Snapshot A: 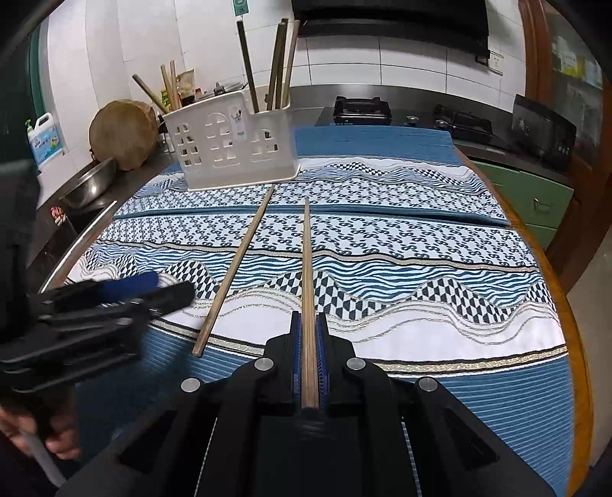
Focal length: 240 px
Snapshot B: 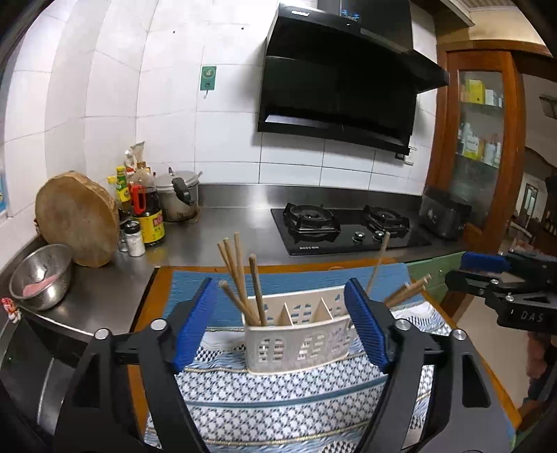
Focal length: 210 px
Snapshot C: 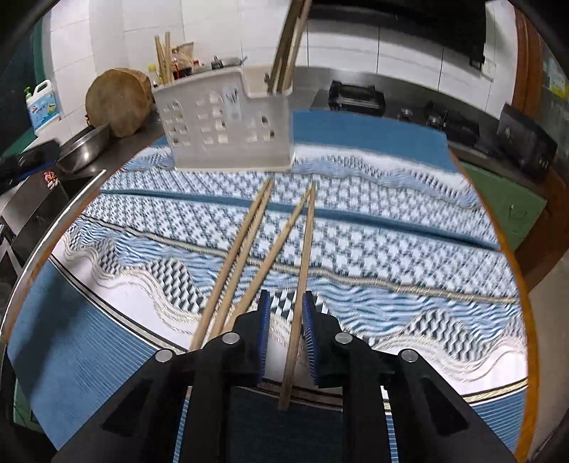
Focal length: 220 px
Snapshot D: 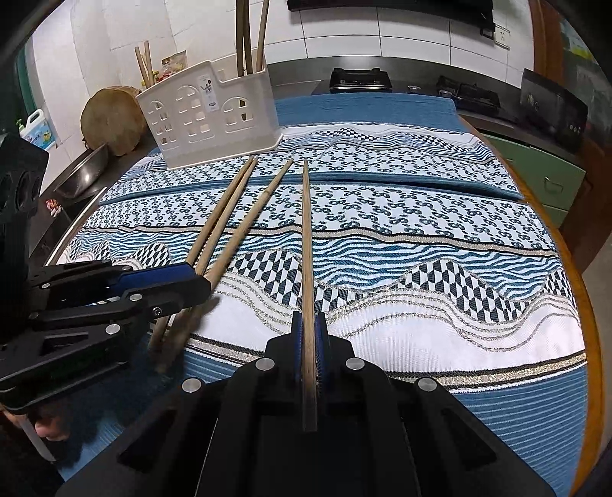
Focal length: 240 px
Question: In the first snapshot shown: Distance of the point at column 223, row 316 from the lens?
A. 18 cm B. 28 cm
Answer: A. 18 cm

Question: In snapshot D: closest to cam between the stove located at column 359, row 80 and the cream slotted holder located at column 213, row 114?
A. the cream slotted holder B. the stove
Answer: A. the cream slotted holder

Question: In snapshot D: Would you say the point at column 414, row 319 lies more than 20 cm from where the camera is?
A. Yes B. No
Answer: B. No

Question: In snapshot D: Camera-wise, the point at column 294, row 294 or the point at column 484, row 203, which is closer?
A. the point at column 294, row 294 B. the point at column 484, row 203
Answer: A. the point at column 294, row 294

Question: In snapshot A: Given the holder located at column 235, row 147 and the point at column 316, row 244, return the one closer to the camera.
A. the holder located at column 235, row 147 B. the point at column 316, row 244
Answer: B. the point at column 316, row 244

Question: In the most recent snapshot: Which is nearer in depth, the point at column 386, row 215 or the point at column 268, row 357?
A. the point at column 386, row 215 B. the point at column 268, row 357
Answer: B. the point at column 268, row 357

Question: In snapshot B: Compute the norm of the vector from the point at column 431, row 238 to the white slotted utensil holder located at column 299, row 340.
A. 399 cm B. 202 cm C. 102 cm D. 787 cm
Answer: C. 102 cm

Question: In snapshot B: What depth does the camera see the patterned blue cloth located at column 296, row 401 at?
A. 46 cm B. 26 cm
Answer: B. 26 cm

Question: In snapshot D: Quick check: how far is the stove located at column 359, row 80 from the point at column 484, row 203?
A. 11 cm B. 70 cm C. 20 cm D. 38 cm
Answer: B. 70 cm

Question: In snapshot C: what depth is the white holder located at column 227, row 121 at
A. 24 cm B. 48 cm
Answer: A. 24 cm

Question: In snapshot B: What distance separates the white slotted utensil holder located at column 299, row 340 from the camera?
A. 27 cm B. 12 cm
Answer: A. 27 cm

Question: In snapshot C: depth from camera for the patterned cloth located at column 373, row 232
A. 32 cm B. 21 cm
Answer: B. 21 cm

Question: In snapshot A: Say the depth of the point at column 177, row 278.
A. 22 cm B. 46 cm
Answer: A. 22 cm

